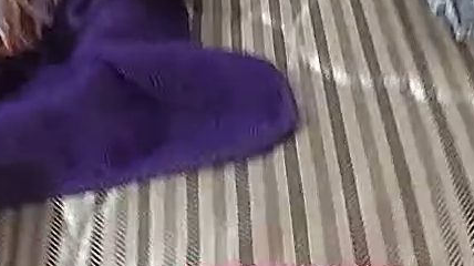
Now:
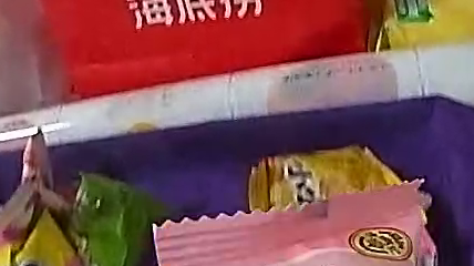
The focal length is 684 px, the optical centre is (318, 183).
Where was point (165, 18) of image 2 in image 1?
out of view
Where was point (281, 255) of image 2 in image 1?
moved
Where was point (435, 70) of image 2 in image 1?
out of view
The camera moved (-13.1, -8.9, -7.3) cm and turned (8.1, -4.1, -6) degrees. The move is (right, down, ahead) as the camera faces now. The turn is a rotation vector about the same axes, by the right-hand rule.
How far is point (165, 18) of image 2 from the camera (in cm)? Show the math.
Match in image 1: out of view, so can't triangulate
Depth by eye ≈ 45.8 cm
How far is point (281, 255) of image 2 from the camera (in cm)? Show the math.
Match in image 1: it moved, so can't triangulate
Depth by eye ≈ 11.7 cm
